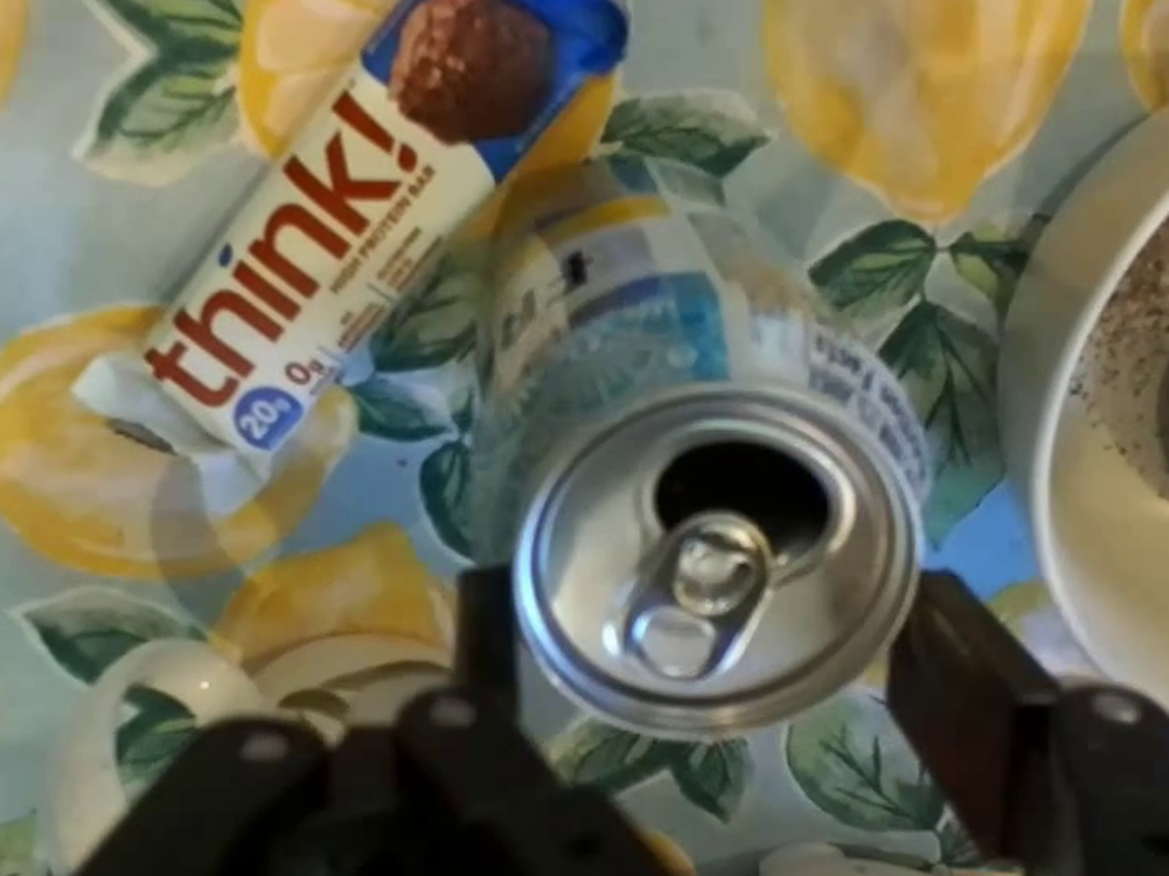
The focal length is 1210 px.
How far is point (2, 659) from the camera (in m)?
0.300
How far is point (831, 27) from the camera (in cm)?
24.3
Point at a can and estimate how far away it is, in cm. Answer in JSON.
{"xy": [696, 436], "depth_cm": 15.2}
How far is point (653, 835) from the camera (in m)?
0.330
